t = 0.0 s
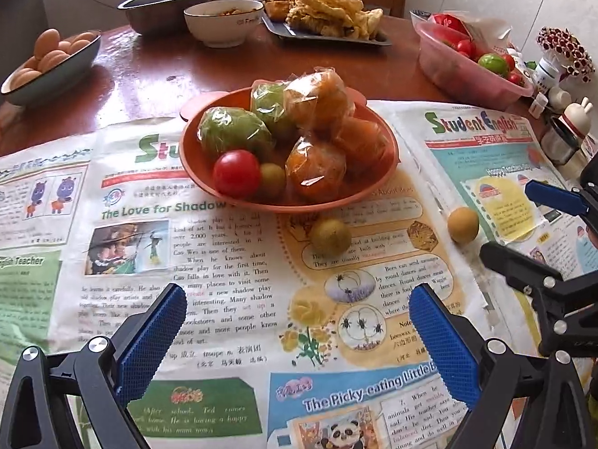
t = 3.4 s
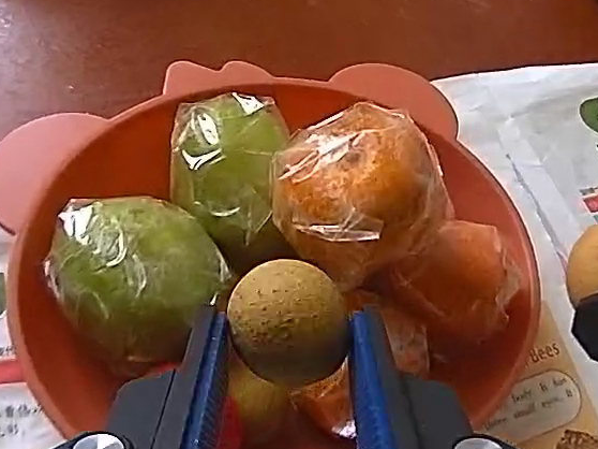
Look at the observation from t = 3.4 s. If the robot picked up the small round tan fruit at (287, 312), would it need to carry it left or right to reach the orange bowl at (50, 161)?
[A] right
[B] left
B
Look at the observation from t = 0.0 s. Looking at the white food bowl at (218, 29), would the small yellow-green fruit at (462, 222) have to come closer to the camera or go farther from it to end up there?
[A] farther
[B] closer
A
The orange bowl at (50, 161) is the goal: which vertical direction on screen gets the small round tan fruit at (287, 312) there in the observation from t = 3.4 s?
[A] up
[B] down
A
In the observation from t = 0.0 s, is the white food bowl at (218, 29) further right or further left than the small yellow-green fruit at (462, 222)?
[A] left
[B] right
A
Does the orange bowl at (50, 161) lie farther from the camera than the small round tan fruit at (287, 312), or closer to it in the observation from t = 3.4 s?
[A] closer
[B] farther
B
